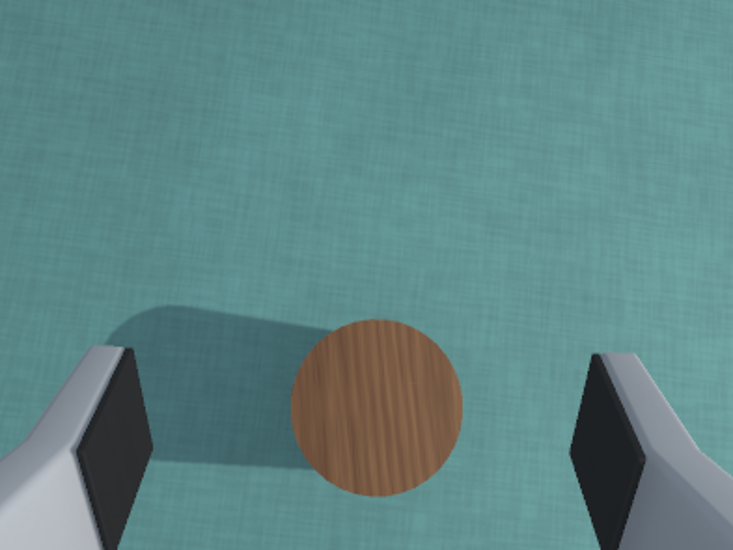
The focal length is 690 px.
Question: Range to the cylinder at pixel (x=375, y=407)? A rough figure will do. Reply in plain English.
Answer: It's 197 millimetres away.

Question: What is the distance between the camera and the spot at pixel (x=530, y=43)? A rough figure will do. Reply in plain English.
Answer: I'd estimate 289 millimetres.

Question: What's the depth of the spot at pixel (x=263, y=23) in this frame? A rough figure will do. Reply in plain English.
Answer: Approximately 277 millimetres.

